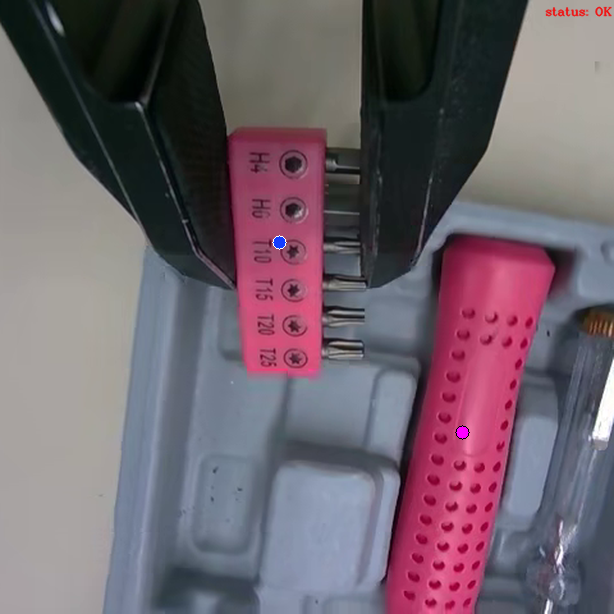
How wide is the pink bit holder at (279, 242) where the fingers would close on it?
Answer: 16 millimetres.
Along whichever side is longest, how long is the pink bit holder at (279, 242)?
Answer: 48 millimetres.
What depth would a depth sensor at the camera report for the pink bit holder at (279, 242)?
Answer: 88 millimetres.
